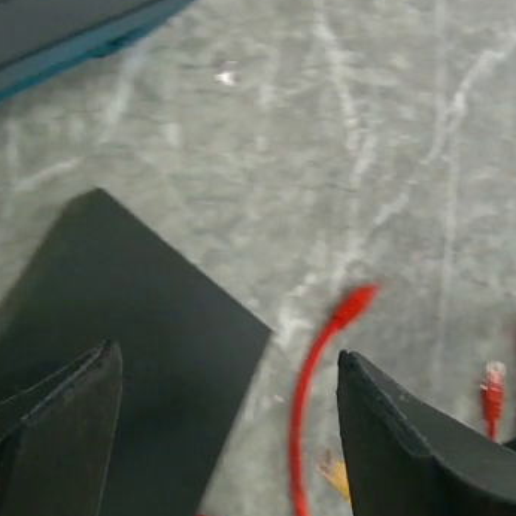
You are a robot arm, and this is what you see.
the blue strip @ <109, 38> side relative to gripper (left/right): left
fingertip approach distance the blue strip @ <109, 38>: 10.5 cm
